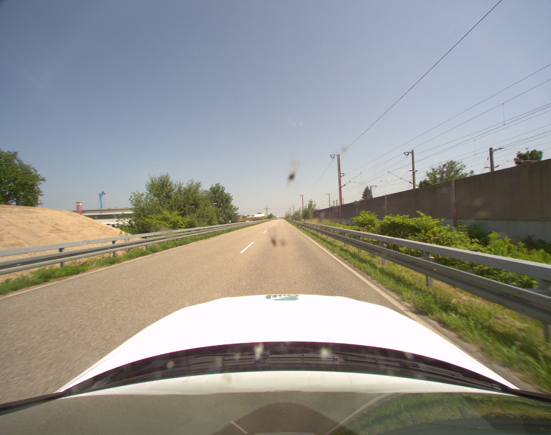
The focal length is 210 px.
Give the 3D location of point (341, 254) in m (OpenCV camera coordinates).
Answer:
(2.42, 1.46, 7.98)

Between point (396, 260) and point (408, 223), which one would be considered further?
point (408, 223)

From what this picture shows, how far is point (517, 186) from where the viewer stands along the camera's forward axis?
8557 mm

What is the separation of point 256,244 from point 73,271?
772cm

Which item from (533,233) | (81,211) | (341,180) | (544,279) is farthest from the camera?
(81,211)

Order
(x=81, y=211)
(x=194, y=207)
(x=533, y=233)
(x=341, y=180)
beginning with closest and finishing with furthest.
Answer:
(x=533, y=233) → (x=194, y=207) → (x=341, y=180) → (x=81, y=211)

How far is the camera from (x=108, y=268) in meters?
6.76

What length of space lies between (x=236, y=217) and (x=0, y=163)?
117 feet

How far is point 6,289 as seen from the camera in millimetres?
4499

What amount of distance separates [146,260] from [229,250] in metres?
3.30

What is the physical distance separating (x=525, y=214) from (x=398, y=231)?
180 inches

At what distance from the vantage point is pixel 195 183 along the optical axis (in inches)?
915

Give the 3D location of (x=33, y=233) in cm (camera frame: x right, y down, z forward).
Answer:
(-1047, 74, 877)

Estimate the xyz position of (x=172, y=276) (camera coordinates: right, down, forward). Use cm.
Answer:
(-288, 161, 555)

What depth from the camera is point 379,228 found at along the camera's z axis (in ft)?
39.2

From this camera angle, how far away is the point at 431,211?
44.6 ft

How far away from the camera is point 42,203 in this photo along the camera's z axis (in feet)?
122

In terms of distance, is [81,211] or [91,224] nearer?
[91,224]

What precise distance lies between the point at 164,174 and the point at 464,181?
24.9 meters

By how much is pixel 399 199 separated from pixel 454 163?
8617 cm

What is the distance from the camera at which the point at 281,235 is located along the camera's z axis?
1784 centimetres

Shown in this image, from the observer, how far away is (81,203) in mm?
64628
